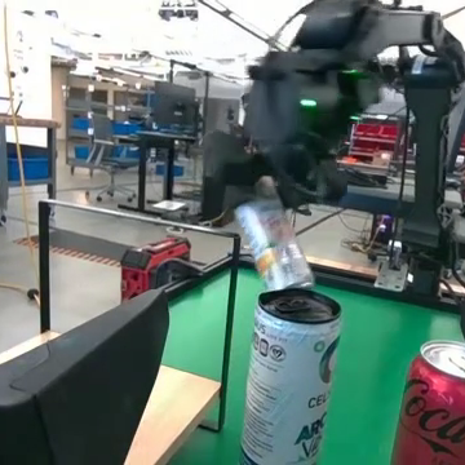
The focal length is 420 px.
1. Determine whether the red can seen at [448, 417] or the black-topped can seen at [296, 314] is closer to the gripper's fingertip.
black-topped can
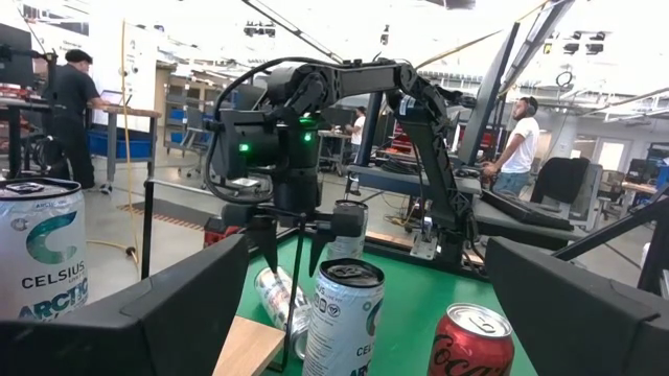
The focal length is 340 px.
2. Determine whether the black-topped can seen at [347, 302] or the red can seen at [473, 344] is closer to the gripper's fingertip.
black-topped can
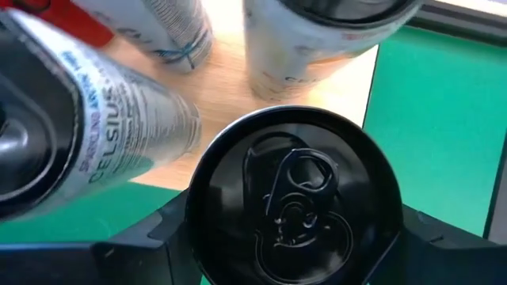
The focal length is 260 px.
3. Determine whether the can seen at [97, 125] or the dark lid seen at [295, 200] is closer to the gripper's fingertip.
dark lid
